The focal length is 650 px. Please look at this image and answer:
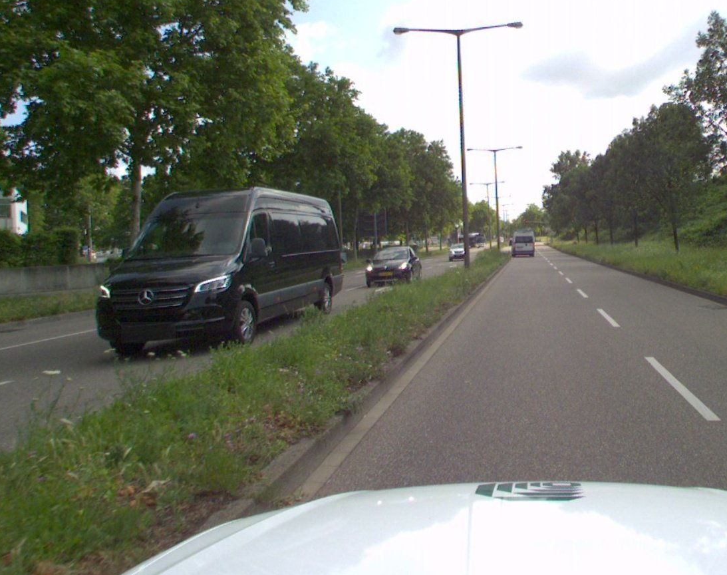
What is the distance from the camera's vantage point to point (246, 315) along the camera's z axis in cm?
1178

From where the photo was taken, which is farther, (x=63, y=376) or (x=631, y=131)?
(x=631, y=131)

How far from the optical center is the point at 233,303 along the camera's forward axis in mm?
11278

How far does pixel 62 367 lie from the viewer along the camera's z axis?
10.5m

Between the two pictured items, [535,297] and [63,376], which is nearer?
[63,376]

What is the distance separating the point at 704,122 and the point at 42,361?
20468 millimetres

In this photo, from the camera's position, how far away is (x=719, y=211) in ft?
142

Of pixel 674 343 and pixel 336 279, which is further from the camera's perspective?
pixel 336 279

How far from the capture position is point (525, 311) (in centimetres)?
1375

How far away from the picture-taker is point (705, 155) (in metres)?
20.5

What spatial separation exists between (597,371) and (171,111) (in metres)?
19.9

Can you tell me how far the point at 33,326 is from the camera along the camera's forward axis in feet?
61.7

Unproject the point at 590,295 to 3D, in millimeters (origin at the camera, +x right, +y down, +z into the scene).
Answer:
(6288, 268, 16897)

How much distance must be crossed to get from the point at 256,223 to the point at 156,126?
1296cm

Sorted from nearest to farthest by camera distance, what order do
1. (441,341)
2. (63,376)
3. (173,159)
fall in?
(63,376)
(441,341)
(173,159)

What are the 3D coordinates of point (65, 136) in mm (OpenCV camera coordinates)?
(-9947, -5331, 25483)

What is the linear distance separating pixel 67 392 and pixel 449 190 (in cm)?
7295

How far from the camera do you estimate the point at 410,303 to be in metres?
11.9

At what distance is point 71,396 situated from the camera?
793 cm

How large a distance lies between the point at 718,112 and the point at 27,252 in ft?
103

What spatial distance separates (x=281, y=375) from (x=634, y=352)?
476 cm

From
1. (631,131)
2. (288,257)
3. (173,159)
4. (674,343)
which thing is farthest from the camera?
(631,131)

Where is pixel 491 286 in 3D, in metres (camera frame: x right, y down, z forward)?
(4.44, -0.01, 21.59)
